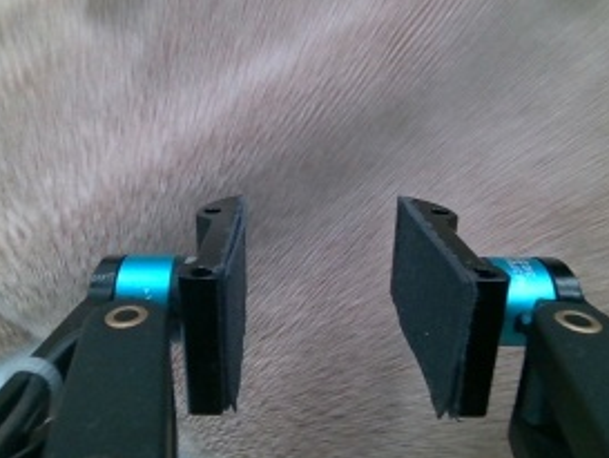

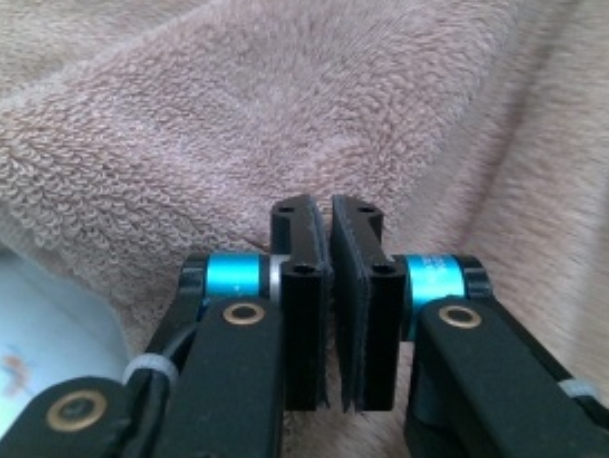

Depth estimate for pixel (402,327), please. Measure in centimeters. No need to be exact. Approx. 8 cm
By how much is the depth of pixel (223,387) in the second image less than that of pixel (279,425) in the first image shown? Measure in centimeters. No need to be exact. 7 cm
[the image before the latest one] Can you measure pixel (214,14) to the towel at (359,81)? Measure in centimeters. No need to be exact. Approx. 6 cm
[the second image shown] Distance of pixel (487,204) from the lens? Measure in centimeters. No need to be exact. Approx. 16 cm
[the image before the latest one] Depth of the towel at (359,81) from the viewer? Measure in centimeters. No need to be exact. Approx. 16 cm
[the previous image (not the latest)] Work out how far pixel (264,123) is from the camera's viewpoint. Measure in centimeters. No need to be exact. Approx. 16 cm
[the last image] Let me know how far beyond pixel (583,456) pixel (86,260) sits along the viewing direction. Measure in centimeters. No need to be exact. Approx. 5 cm
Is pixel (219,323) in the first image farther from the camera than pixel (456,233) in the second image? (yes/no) No
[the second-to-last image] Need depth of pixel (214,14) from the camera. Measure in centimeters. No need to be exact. Approx. 17 cm
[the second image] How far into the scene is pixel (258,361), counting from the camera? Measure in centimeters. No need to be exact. Approx. 6 cm
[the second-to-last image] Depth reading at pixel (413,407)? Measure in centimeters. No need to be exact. Approx. 13 cm
